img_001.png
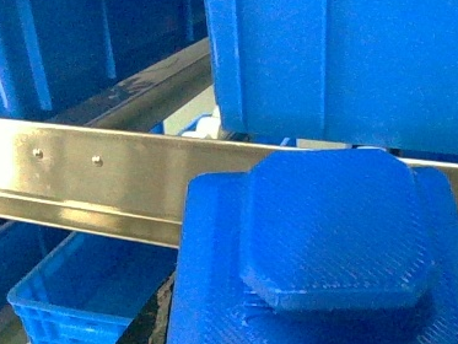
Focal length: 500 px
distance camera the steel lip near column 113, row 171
39.0 cm
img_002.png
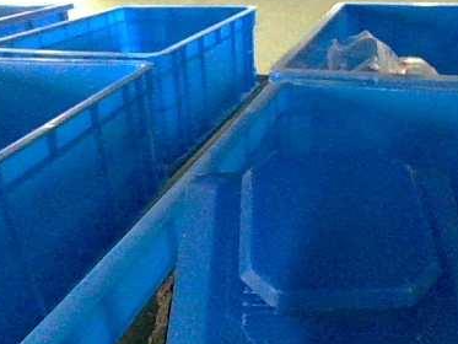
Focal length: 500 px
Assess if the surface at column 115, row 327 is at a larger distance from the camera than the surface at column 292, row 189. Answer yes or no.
Yes
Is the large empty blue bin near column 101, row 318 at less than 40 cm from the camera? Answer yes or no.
Yes
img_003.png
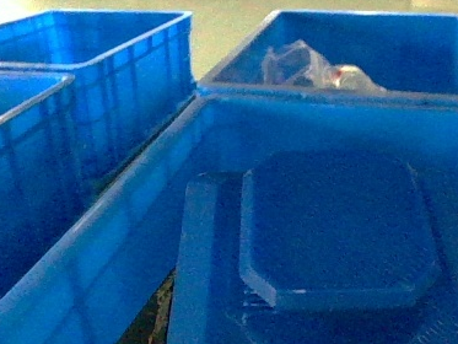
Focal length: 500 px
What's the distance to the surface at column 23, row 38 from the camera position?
95.3 cm
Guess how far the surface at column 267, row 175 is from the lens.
7.8 cm
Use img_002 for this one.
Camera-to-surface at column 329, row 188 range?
7.3 cm
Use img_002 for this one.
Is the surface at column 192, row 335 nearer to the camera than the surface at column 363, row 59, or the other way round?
The surface at column 192, row 335
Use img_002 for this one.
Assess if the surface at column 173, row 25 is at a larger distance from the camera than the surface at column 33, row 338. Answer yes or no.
Yes
